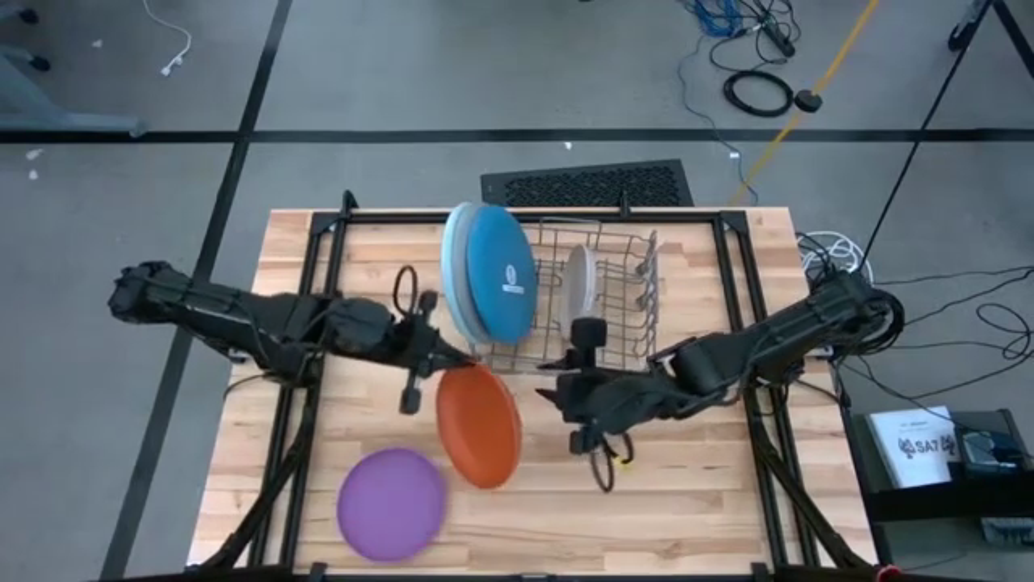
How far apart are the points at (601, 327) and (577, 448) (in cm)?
16.6
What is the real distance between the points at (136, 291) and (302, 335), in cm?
25.6
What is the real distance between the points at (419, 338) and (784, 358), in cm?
60.9
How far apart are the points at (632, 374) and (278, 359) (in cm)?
59.9
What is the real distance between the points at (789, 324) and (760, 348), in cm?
4.7
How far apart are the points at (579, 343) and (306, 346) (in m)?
0.362
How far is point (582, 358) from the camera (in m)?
0.698
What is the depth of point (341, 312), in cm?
64.0
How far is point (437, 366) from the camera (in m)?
0.742
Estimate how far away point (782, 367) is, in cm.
87.5
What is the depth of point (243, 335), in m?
0.849
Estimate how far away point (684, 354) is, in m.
0.609
